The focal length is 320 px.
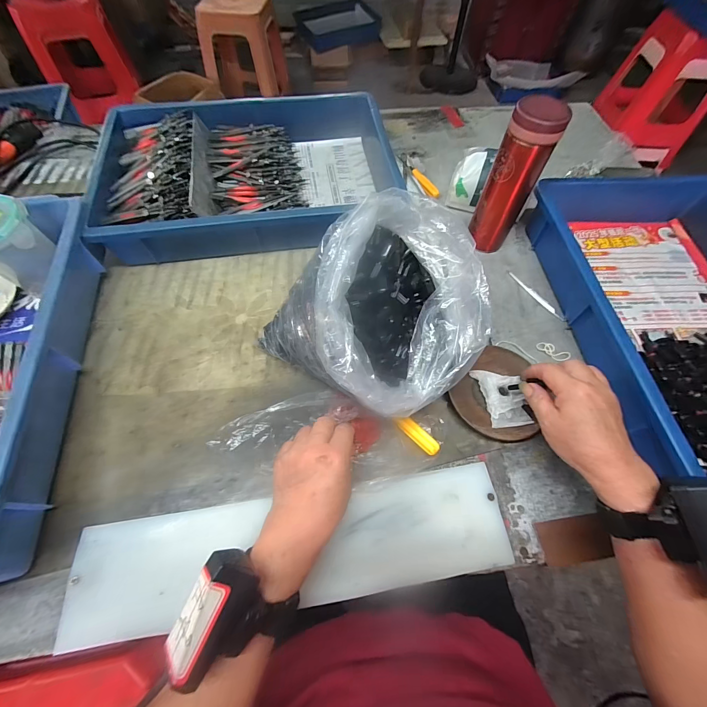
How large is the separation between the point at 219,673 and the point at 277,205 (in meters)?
0.495

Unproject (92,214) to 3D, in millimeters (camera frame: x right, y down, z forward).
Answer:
(-339, -181, 421)

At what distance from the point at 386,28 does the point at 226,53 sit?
903 millimetres

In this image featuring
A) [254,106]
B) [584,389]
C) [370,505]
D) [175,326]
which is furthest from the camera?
[254,106]

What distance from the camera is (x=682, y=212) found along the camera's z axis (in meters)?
0.537

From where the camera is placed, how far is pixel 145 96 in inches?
51.68

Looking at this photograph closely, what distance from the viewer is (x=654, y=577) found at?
9.50 inches

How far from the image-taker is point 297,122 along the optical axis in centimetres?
58.5

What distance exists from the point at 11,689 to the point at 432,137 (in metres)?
1.040

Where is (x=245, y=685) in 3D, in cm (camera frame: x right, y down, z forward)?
(-7.4, 22.6, 22.0)

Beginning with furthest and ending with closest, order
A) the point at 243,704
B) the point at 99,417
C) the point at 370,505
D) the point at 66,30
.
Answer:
the point at 66,30 → the point at 99,417 → the point at 370,505 → the point at 243,704

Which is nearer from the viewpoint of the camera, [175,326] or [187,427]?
[187,427]

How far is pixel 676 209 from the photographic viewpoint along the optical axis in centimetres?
53.8

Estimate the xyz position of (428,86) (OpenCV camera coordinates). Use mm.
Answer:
(481, -1717, 2085)

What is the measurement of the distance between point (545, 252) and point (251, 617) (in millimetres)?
543

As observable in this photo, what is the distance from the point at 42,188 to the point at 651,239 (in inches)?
39.52

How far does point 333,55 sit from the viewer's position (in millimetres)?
1765

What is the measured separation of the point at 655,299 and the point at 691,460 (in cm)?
28.2

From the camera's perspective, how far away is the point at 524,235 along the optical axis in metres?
0.528

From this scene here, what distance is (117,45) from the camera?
1424 millimetres

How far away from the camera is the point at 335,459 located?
0.918 feet

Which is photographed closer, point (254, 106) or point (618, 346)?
point (618, 346)

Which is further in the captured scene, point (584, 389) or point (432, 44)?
point (432, 44)
